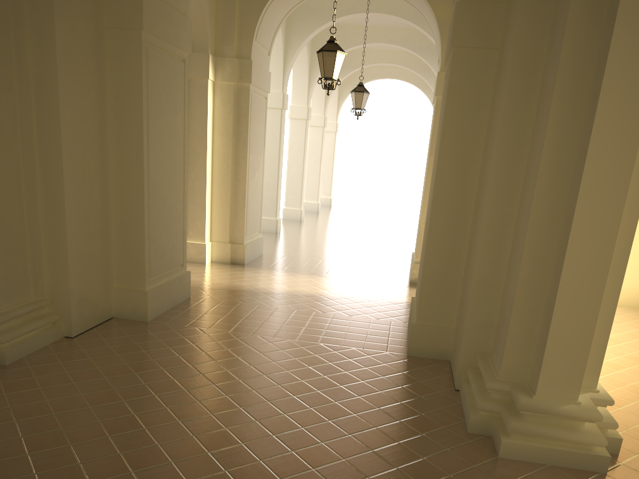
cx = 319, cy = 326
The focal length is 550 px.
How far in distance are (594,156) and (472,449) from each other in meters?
2.54

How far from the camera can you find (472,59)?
19.5ft

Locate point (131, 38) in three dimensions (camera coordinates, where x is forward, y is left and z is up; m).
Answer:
(6.46, 2.22, 3.40)

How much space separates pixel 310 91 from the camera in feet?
62.5

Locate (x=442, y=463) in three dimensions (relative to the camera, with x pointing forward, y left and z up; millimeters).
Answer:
(4471, -1008, -1122)

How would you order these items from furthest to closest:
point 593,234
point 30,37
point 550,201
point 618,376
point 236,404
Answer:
point 618,376 > point 30,37 > point 236,404 > point 550,201 > point 593,234

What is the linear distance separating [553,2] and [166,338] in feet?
17.6

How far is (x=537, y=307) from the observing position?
4.84m

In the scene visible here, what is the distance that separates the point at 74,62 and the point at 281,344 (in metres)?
3.94

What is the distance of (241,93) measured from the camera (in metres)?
10.8

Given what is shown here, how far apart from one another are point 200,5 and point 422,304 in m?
7.13

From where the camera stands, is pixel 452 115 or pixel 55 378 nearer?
pixel 55 378

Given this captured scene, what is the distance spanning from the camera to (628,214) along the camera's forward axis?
4.52 meters

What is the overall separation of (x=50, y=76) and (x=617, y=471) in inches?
263

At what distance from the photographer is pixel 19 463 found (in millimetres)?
3995

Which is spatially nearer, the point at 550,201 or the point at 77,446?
the point at 77,446

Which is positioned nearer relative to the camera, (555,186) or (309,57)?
(555,186)

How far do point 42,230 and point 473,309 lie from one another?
4900 millimetres

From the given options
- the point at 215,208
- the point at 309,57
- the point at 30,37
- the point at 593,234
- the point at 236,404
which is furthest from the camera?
the point at 309,57

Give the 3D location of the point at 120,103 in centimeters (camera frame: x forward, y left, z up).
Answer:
(670, 244, 274)

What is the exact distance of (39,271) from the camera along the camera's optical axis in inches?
248

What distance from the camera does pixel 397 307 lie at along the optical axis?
363 inches

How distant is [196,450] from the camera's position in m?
4.36
